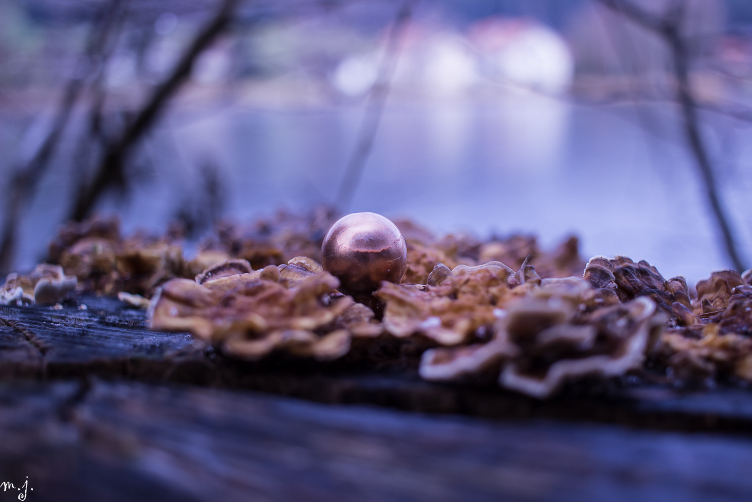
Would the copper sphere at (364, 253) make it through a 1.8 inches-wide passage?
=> Yes
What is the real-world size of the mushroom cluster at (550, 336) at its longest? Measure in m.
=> Roughly 0.045 metres
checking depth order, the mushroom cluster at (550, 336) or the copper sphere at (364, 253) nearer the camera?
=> The mushroom cluster
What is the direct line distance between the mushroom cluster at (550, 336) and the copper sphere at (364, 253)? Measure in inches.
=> Roughly 2.4 inches
